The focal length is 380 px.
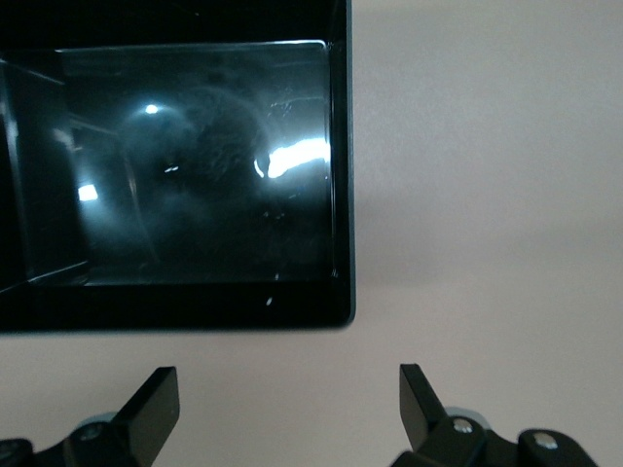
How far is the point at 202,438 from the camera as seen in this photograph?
1.319 feet

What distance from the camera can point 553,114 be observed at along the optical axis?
1.115 feet

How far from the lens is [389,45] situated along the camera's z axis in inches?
13.13

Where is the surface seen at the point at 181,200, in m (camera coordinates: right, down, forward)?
(-0.127, -0.033, 0.361)

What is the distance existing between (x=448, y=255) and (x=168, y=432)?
295mm

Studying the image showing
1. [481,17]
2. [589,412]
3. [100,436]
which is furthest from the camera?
[589,412]

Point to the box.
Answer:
(341, 194)

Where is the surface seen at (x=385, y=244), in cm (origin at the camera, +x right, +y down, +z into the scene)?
(6.9, 0.9, 36.3)

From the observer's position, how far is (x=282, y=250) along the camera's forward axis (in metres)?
0.367

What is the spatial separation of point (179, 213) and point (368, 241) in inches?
7.24

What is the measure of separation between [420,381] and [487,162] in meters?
0.277

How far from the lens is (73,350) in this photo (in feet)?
1.270

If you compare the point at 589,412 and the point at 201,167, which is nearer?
the point at 201,167

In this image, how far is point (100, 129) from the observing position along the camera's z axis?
35.1 centimetres

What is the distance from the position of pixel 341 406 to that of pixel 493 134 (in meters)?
0.308

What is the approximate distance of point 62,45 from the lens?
0.336 metres

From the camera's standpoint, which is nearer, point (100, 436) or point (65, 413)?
point (100, 436)

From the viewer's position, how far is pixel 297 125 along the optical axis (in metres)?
0.347
